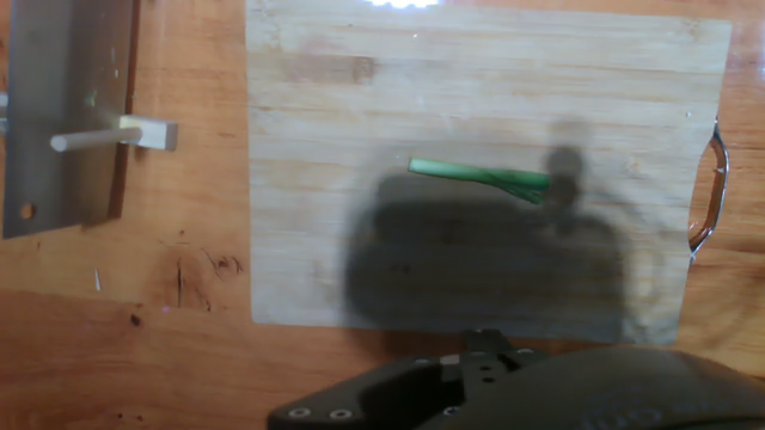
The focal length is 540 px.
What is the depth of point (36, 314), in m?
0.445
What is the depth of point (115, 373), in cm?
45.6
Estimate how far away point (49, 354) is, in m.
0.453
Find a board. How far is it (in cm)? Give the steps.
Position in the image: (569, 94)
Opposite edges: (250, 157), (693, 182)
Size in pixels = sqrt((693 - 250)^2 + (182 - 157)^2) = 444 px
Actual size: about 32.2 cm
Depth = focal length * actual size / size in pixels = 540 * 32.2 / 444 = 39.2 cm
